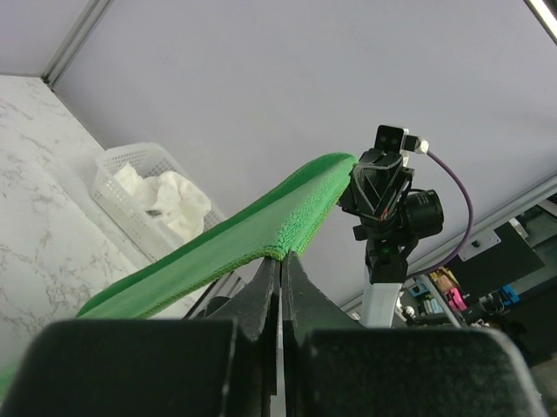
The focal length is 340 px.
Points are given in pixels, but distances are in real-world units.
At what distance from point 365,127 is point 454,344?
832mm

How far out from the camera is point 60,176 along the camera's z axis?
2.427 feet

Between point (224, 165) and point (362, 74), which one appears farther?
point (224, 165)

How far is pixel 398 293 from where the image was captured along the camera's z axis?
596 millimetres

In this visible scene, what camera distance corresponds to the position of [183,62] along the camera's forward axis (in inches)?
33.77

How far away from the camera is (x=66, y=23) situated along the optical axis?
0.835 metres

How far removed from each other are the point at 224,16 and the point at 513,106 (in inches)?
27.12

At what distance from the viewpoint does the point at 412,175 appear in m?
0.471

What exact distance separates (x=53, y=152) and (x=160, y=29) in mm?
394

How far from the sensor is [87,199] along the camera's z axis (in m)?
0.760

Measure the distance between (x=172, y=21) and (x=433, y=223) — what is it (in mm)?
763

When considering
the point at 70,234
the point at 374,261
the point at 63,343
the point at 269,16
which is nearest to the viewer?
the point at 63,343

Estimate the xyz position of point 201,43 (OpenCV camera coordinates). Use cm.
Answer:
(-20.2, -41.1, 83.3)

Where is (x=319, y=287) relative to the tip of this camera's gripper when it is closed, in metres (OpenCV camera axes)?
(0.105, 0.202, 0.828)

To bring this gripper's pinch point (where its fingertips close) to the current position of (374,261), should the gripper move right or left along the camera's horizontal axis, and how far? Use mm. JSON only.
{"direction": "right", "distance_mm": 150}

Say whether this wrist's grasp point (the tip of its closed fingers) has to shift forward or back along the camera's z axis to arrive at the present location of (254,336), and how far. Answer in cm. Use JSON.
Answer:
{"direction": "back", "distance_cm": 10.9}

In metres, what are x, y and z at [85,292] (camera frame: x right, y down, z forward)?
(-0.367, 0.153, 0.627)

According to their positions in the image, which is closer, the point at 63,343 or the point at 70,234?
the point at 63,343

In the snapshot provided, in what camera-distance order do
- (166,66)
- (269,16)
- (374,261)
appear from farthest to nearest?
(166,66)
(269,16)
(374,261)

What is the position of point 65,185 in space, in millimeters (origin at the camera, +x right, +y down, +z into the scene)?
(-475, -54, 737)

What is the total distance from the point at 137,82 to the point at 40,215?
43.7 centimetres

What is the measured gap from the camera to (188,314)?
2.562ft

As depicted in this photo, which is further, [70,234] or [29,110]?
[29,110]

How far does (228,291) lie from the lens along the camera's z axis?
948 millimetres

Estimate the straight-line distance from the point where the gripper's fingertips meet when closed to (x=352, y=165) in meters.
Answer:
0.273

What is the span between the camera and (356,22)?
751 mm

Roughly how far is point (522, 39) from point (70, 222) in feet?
3.295
